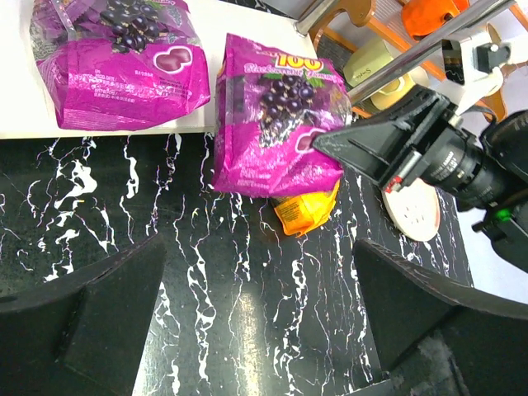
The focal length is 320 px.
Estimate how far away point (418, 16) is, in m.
0.557
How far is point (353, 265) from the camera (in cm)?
56.3
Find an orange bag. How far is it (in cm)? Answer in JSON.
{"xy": [422, 16], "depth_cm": 55.2}
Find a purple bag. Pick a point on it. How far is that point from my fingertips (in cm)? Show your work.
Where the fingertips would meet: pixel (261, 242), depth ≈ 14.9 cm
Purple bag: pixel (121, 63), depth ≈ 26.9 cm
Ahead = object depth - fingertip depth = 26.9 - 14.9 = 12.0 cm
Right of the fingertips ≈ -11.9 cm
Down from the fingertips ≈ -13.5 cm
Straight-line distance = sqrt(ahead^2 + right^2 + down^2) = sqrt(12.0^2 + (-11.9)^2 + (-13.5)^2) = 21.6 cm
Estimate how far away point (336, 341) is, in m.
0.496
